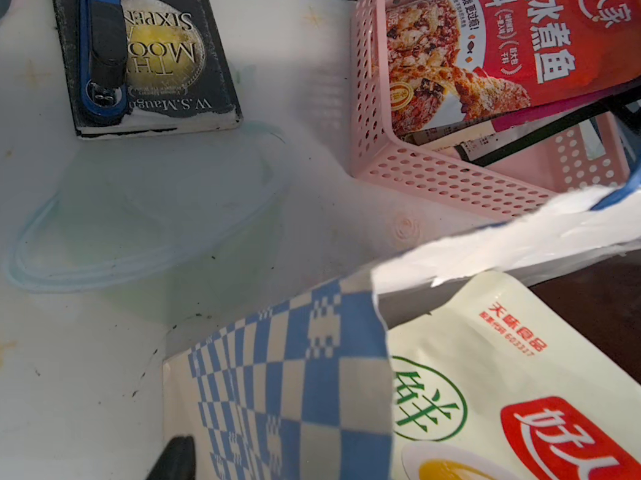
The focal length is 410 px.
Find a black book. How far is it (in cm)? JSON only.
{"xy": [183, 97], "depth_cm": 37.9}
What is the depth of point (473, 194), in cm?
45.4
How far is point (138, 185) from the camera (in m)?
0.354
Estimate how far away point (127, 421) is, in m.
0.290
